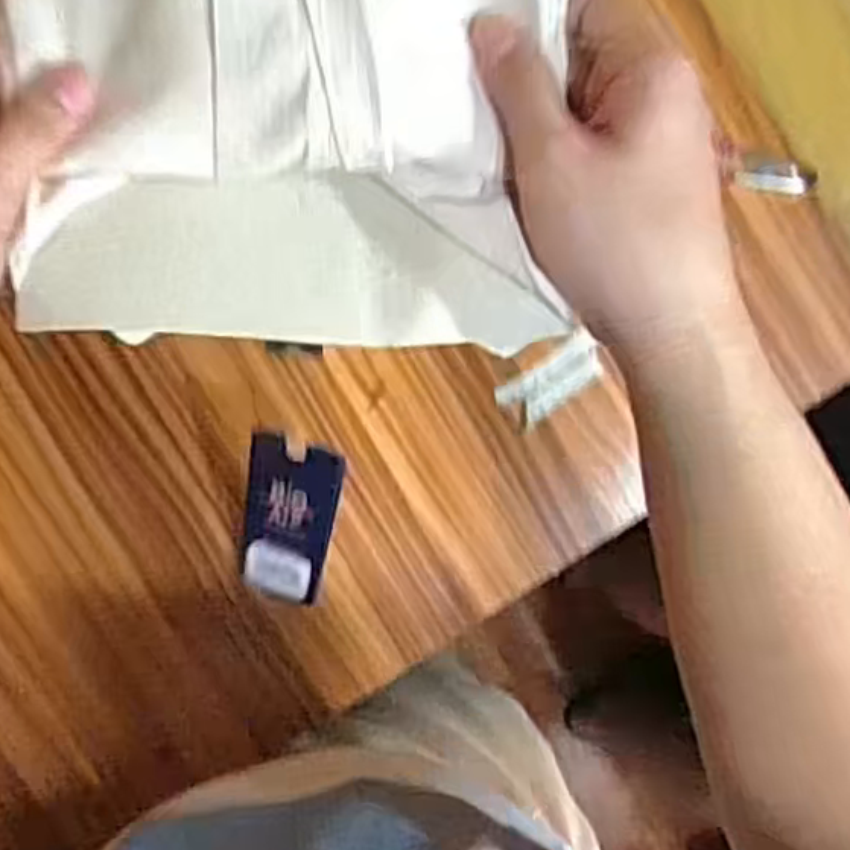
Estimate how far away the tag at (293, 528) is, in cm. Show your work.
Opposite edges: (311, 444), (285, 602)
Physical span ≈ 8.2 cm
Span in pixels = √((311 - 285)² + (602 - 444)²) = 160 px
Focal length ≈ 980 px
Depth = focal length × physical span / span in pixels = 980 × 8.2 / 160 = 50.2 cm
